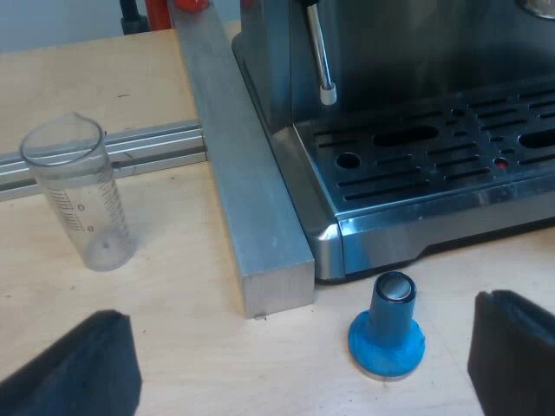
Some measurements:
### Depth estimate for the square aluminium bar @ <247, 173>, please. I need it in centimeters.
40.5

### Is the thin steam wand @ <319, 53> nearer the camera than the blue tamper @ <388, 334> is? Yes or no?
no

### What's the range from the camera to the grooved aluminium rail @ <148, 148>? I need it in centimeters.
47.9

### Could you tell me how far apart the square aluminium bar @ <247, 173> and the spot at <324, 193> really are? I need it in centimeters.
6.6

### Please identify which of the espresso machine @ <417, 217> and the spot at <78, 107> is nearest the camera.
espresso machine @ <417, 217>

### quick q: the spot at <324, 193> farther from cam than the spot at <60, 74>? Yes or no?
no

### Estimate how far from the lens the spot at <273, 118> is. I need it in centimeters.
43.5

